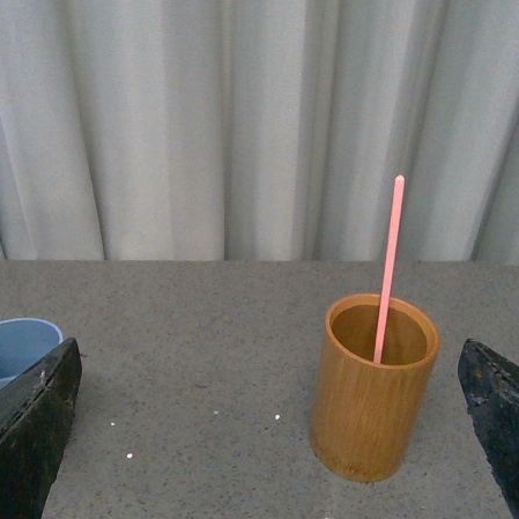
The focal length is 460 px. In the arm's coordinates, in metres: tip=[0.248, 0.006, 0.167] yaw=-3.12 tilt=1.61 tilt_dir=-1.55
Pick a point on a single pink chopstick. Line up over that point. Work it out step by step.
Single pink chopstick: at (388, 264)
Where the gripper would land: below the picture
Error right in the picture ≈ 0.116 m
Error up in the picture ≈ 0.231 m
Picture right, in the arm's axes = (cos(yaw), sin(yaw)) = (cos(-3.12), sin(-3.12)) = (-1.000, -0.022)
Picture up, in the arm's axes = (-sin(yaw), cos(yaw)) = (0.022, -1.000)
Move = error right * picture right + error up * picture up = 0.116 * (-1.000, -0.022) + 0.231 * (0.022, -1.000) = (-0.111, -0.234) m
Target = tip + move = (0.248, 0.006) + (-0.111, -0.234) = (0.137, -0.228) m
Length of the move = sqrt((-0.111)^2 + (-0.234)^2) = 0.259 m
Lined up before moving (within 0.02 m)? 0.259 >= 0.02, so no
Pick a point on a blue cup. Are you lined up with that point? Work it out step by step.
Blue cup: at (10, 346)
Where the gripper would land: below the picture
Error right in the picture ≈ -0.188 m
Error up in the picture ≈ 0.214 m
Picture right, in the arm's axes = (cos(yaw), sin(yaw)) = (cos(-3.12), sin(-3.12)) = (-1.000, -0.022)
Picture up, in the arm's axes = (-sin(yaw), cos(yaw)) = (0.022, -1.000)
Move = error right * picture right + error up * picture up = -0.188 * (-1.000, -0.022) + 0.214 * (0.022, -1.000) = (0.193, -0.210) m
Target = tip + move = (0.248, 0.006) + (0.193, -0.210) = (0.441, -0.204) m
Length of the move = sqrt(0.193^2 + (-0.210)^2) = 0.285 m
Lined up (within 0.02 m)? 0.285 >= 0.02, so no
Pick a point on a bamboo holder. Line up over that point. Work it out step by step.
Bamboo holder: at (373, 409)
Where the gripper would land: below the picture
Error right in the picture ≈ 0.092 m
Error up in the picture ≈ 0.155 m
Picture right, in the arm's axes = (cos(yaw), sin(yaw)) = (cos(-3.12), sin(-3.12)) = (-1.000, -0.022)
Picture up, in the arm's axes = (-sin(yaw), cos(yaw)) = (0.022, -1.000)
Move = error right * picture right + error up * picture up = 0.092 * (-1.000, -0.022) + 0.155 * (0.022, -1.000) = (-0.089, -0.157) m
Target = tip + move = (0.248, 0.006) + (-0.089, -0.157) = (0.159, -0.151) m
Length of the move = sqrt((-0.089)^2 + (-0.157)^2) = 0.180 m
Lined up before moving (within 0.02 m)? 0.180 >= 0.02, so no
